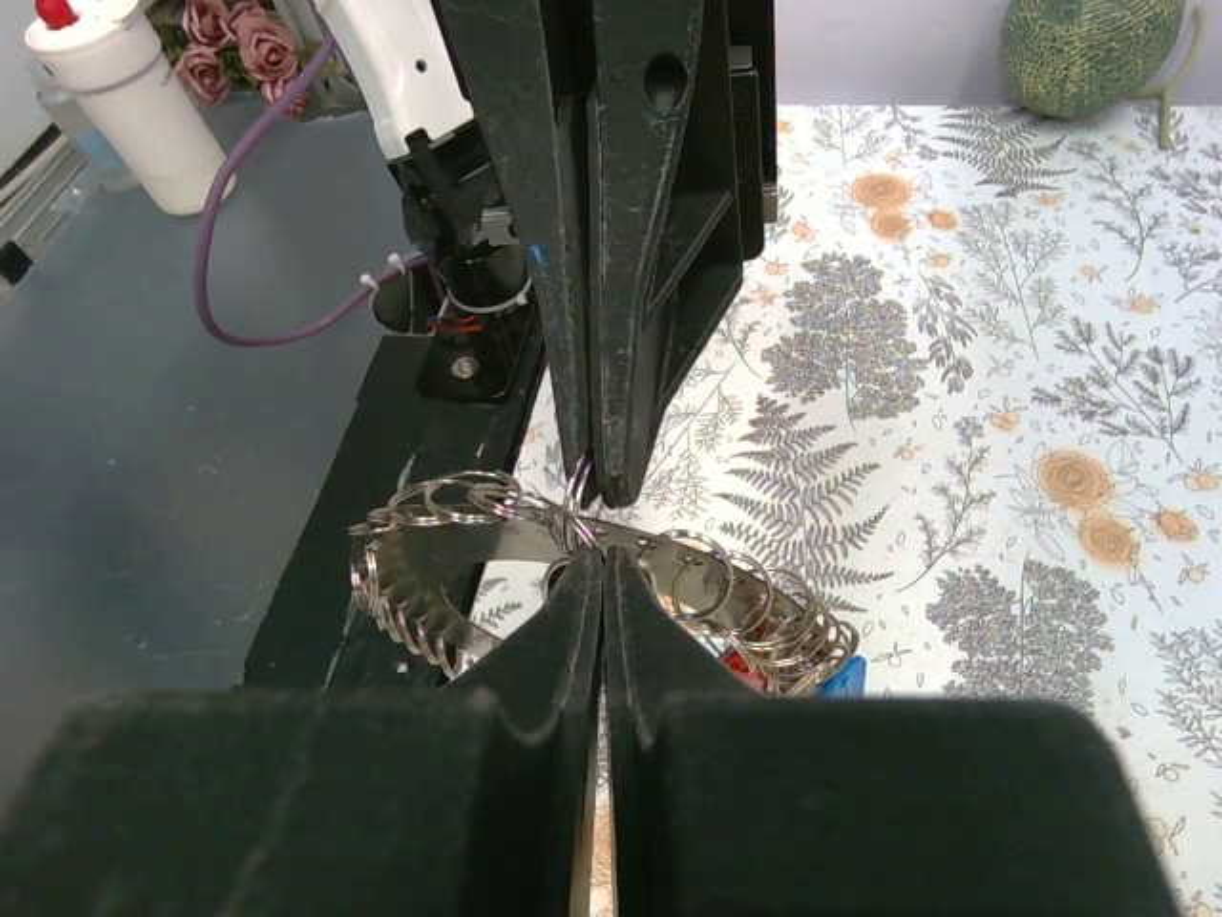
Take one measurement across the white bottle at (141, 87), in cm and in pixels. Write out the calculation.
True size ≈ 7.5 cm
Endpoints: (97, 125), (167, 66)
Apparent size = √((167 - 97)² + (125 - 66)²) = 92 px
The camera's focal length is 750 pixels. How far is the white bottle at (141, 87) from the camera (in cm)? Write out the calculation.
Depth = focal length × true size / apparent size = 750 × 7.5 / 92 = 61.1 cm
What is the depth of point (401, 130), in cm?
42.5
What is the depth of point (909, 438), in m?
0.46
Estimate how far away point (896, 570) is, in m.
0.42
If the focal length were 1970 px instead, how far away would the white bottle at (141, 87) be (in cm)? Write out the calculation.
Depth = focal length × true size / apparent size = 1970 × 7.5 / 92 = 160.6 cm
